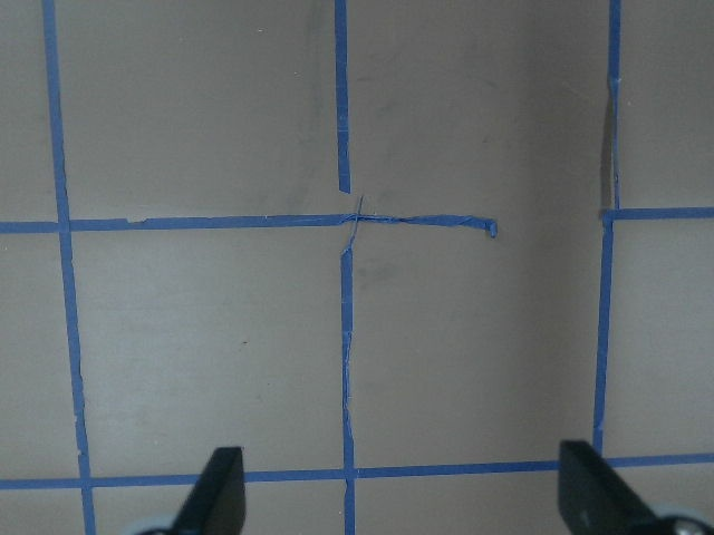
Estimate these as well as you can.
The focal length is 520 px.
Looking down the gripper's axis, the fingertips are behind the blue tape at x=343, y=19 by thirty centimetres.
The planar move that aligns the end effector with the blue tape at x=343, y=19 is three centimetres to the left and twenty-four centimetres up.
